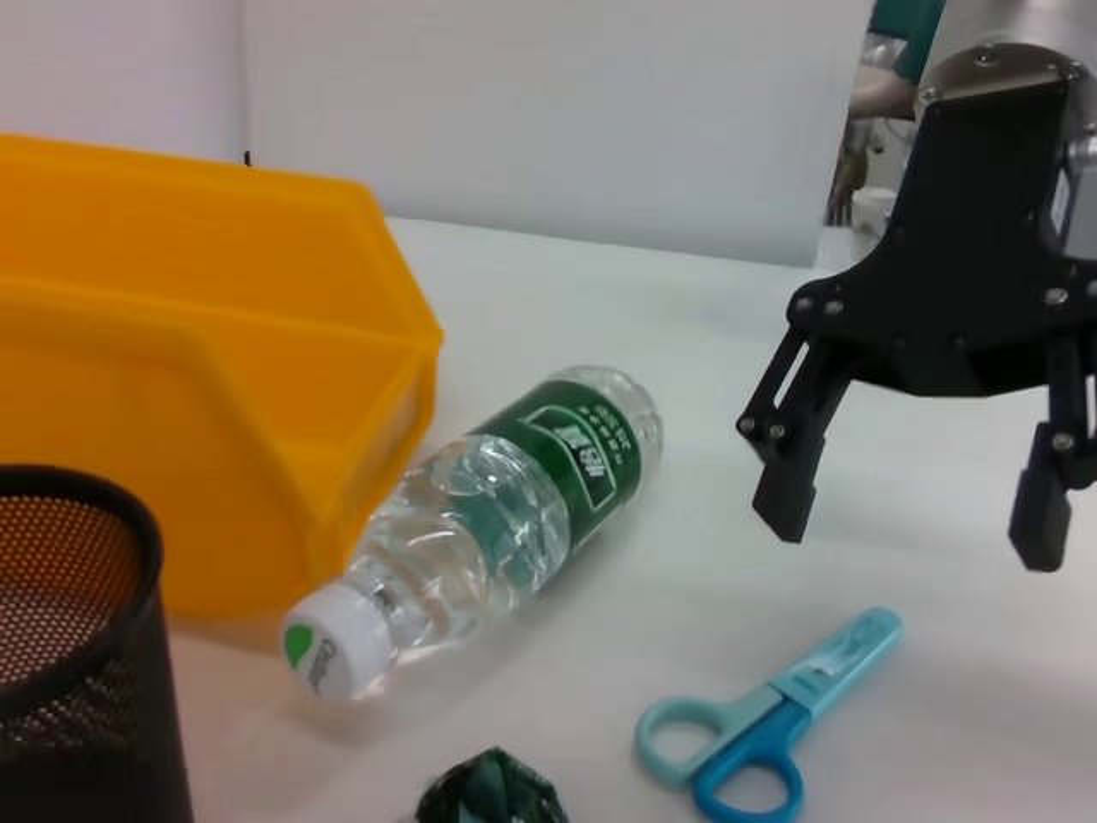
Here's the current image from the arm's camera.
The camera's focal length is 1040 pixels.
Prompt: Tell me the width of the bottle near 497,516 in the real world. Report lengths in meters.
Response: 0.06m

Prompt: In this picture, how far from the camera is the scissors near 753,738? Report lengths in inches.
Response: 13in

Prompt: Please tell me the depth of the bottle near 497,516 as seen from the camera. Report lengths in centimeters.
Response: 35cm

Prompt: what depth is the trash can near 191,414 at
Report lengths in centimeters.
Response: 31cm

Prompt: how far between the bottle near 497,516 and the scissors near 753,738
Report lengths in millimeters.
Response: 106mm

